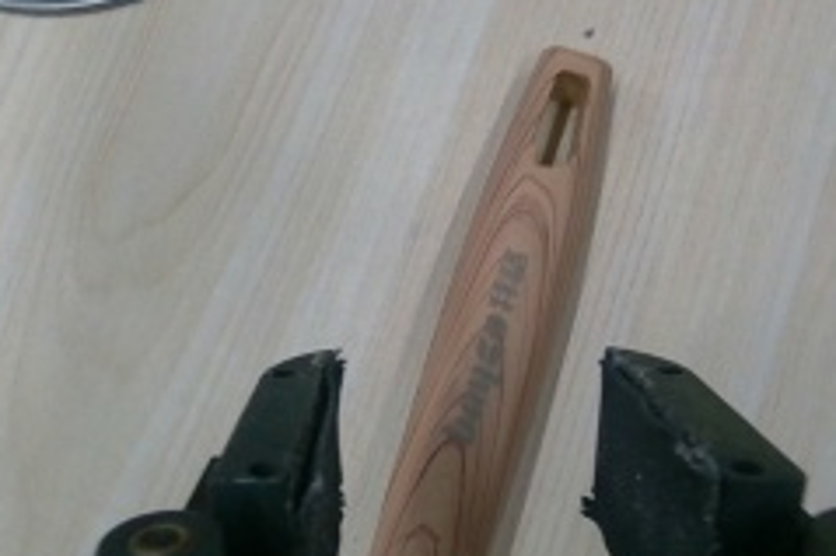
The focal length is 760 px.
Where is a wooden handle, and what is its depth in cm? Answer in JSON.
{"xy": [484, 375], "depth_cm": 14.4}
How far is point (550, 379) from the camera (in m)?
0.16
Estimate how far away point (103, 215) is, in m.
0.18
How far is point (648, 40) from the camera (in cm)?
17.2
